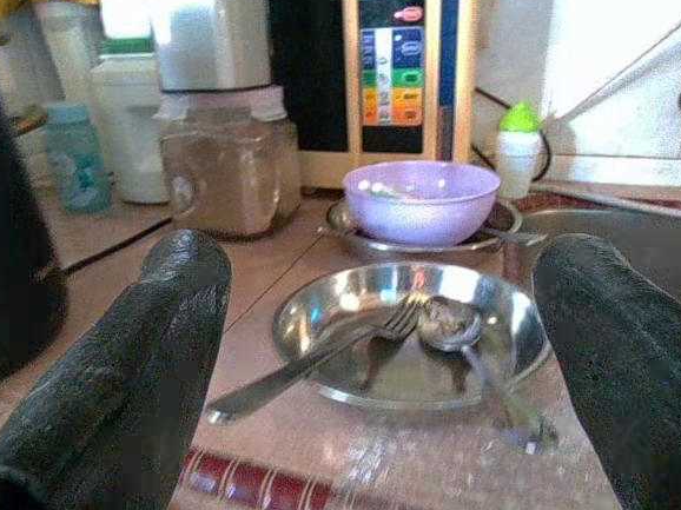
(1) Find the distance between the fork at pixel 313,359 and the camera. [mm]
Solution: 271 mm
(2) Depth to the spoon at pixel 460,343, please. [mm]
Solution: 295 mm
(3) Depth estimate for pixel 114,264, please. [mm]
Solution: 443 mm
(4) Quick one: pixel 276,344 or pixel 84,213, which is farther out from the camera?
Solution: pixel 84,213
(5) Which would the camera see as farther away: pixel 589,378 or pixel 295,237?
Solution: pixel 295,237
(6) closer one? pixel 66,40 / pixel 134,332
Solution: pixel 134,332
(7) What is the Euclidean distance between the fork at pixel 313,359 and the spoon at pixel 460,343 in mm?
Solution: 93 mm
